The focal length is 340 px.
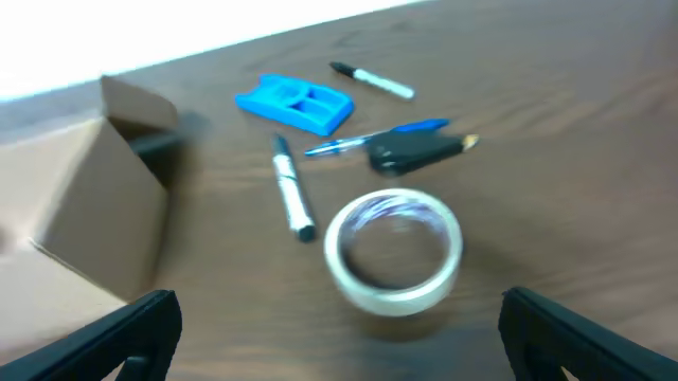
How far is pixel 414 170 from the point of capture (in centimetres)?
30.3

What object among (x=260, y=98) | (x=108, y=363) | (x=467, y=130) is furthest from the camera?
(x=260, y=98)

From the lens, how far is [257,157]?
1.182 ft

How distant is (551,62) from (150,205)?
43.2 cm

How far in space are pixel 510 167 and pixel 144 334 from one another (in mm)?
284

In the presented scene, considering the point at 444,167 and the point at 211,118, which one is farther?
the point at 211,118

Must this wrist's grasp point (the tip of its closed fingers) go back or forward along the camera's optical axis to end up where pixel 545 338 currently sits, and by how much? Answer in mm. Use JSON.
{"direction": "back", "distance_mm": 19}

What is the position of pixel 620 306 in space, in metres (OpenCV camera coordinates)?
(0.168, 0.069, 0.201)

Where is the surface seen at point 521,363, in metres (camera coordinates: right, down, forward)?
(0.046, 0.044, 0.085)

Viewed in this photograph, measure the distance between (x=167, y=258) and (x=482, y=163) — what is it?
0.927ft

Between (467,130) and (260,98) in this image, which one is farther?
(260,98)

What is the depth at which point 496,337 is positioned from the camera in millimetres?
204

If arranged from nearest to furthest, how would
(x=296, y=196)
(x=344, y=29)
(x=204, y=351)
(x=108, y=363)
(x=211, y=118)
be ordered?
(x=108, y=363)
(x=204, y=351)
(x=296, y=196)
(x=211, y=118)
(x=344, y=29)

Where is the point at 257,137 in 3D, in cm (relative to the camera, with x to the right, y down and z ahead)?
(-8.7, -5.8, 38.5)

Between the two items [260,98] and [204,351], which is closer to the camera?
[204,351]

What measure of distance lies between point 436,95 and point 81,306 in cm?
36.7

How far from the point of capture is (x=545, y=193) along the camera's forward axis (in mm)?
262

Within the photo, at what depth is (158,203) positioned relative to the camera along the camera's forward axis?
0.329 metres

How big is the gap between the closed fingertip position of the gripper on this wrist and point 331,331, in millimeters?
144

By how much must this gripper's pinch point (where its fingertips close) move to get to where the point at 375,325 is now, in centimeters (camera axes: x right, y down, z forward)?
(2.6, 5.4, 12.8)

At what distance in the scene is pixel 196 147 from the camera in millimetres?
394

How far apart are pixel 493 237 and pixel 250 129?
0.279m

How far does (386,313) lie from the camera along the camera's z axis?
22.2cm

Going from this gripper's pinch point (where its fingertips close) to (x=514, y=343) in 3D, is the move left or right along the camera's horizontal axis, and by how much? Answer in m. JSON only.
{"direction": "right", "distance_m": 0.046}

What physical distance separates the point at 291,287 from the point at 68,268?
14.5cm

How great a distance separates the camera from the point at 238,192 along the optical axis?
33.2 cm

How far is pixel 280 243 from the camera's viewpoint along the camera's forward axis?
282 mm
